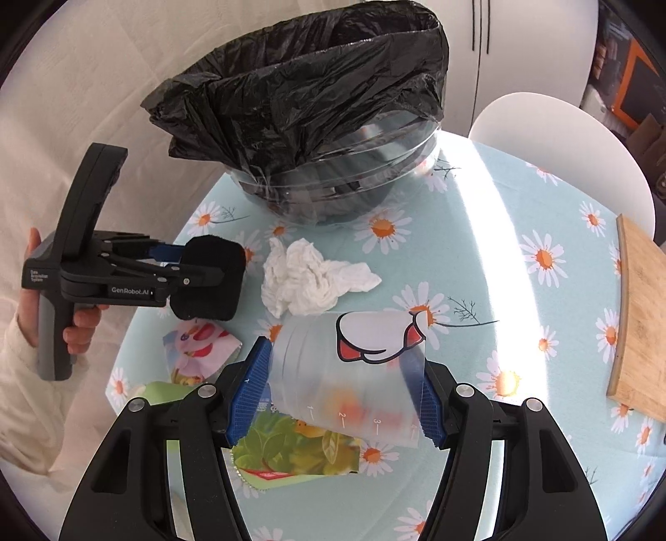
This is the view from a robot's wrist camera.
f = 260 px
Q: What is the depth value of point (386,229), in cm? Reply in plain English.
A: Roughly 25.5 cm.
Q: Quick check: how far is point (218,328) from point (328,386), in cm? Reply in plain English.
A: About 17.9 cm, straight-line.
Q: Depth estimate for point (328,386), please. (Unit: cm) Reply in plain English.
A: About 9.9 cm.
